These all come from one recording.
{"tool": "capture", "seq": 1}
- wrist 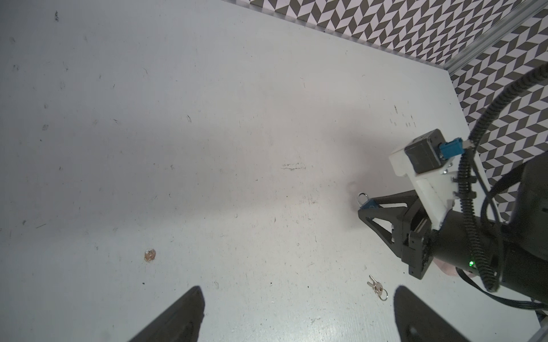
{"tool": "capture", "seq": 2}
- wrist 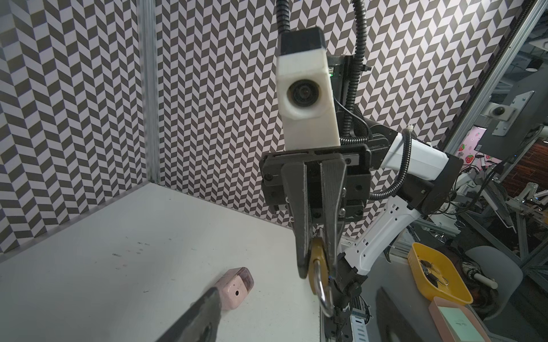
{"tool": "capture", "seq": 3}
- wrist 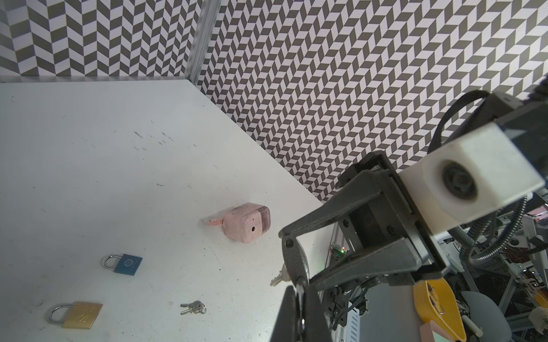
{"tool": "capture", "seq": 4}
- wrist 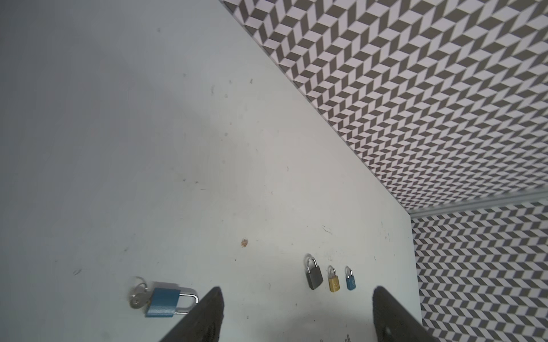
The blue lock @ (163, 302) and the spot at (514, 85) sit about 73.4 centimetres from each other.
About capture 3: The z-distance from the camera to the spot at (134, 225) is 31.7 centimetres.
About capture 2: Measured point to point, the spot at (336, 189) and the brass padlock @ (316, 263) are 5.2 centimetres apart.
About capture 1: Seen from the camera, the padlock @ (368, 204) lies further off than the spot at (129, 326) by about 11.1 centimetres.
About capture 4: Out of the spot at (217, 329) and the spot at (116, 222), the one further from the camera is the spot at (116, 222).
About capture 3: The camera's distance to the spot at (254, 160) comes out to 61.8 centimetres.
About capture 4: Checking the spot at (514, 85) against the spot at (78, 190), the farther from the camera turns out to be the spot at (514, 85).
